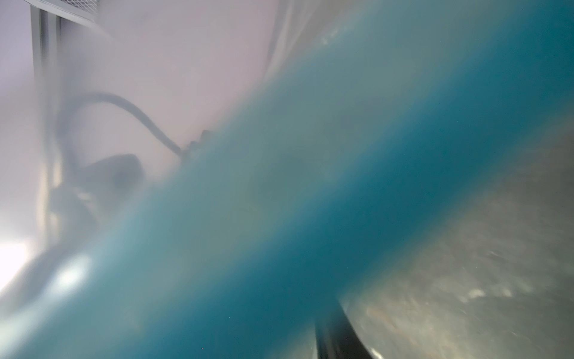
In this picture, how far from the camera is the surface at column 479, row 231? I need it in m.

0.140 metres.

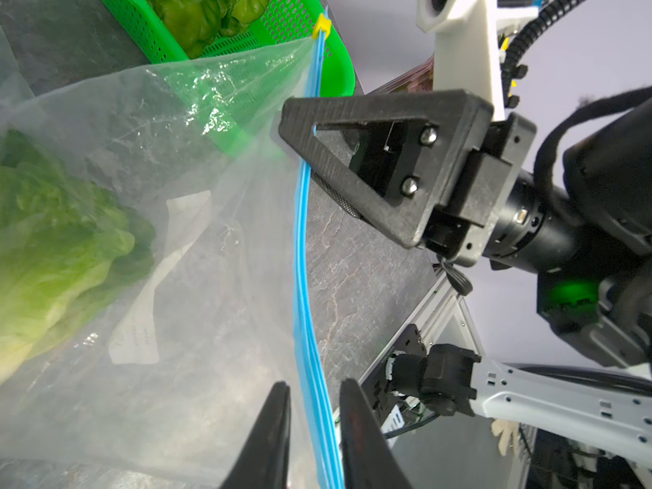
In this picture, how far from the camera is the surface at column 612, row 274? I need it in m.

0.156 metres.

